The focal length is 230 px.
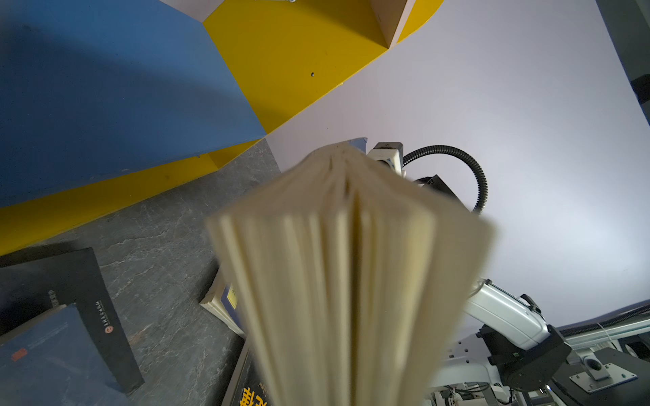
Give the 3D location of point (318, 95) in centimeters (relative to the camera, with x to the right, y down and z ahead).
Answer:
(-1.7, -16.9, 39.7)

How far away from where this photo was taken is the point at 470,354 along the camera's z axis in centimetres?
42.9

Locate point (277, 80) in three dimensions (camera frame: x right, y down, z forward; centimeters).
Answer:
(-9.0, -19.6, 40.0)

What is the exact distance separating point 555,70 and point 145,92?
90.3 cm

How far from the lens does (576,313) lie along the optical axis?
2.310 feet

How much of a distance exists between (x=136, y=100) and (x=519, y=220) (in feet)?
3.001

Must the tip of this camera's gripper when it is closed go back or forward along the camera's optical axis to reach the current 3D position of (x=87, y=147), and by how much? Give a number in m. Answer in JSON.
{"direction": "forward", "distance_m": 0.070}

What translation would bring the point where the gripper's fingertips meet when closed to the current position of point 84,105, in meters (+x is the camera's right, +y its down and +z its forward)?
(-0.186, -0.118, 0.080)

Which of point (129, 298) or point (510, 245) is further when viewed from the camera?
point (510, 245)

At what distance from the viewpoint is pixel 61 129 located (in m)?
0.155

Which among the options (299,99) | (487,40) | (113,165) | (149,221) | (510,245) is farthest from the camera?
(510,245)

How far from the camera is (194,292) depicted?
0.336 meters

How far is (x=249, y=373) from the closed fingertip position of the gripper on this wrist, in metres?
0.322

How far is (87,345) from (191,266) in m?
0.143

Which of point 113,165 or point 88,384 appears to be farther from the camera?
point 88,384

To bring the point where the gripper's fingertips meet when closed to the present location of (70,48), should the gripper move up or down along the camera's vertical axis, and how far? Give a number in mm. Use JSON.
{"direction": "up", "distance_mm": 164}

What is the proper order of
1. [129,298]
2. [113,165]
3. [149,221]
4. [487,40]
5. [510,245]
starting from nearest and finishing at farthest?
[113,165], [129,298], [149,221], [487,40], [510,245]

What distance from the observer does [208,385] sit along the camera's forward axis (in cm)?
30.1

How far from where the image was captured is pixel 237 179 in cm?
53.7

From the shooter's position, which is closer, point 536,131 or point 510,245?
point 536,131

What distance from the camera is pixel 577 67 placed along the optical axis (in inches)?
23.48

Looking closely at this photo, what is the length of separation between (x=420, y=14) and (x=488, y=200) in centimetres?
57.6

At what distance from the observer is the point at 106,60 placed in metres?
0.206

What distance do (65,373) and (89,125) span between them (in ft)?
0.644

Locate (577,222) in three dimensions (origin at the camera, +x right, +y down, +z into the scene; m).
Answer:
(0.722, 0.060, 0.660)

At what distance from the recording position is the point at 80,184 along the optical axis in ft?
0.515

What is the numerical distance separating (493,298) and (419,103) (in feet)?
1.752
